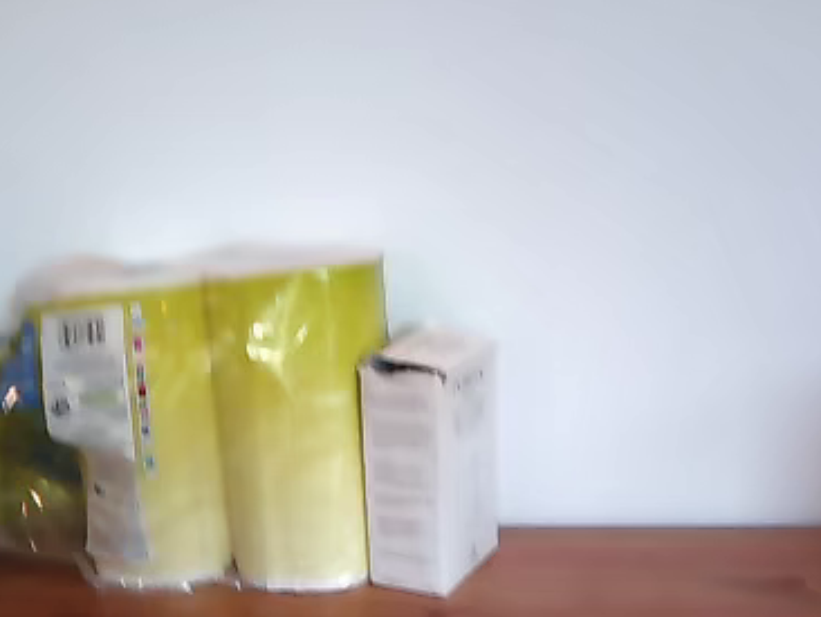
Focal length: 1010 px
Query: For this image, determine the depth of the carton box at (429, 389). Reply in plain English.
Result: The range from the camera to the carton box at (429, 389) is 60.9 centimetres.
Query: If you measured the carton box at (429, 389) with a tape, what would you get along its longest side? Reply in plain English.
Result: Tip to tip, the carton box at (429, 389) measures about 17.2 centimetres.
